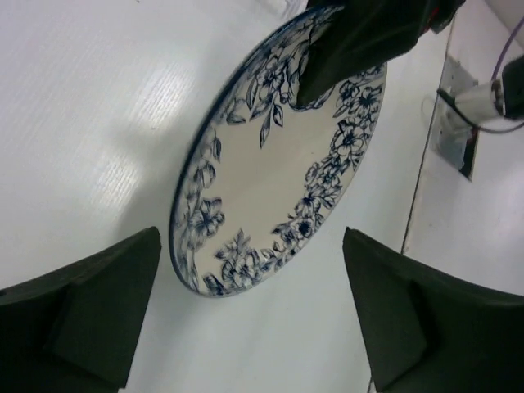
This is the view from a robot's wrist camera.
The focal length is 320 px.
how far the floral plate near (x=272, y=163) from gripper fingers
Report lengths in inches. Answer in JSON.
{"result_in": 3.5}
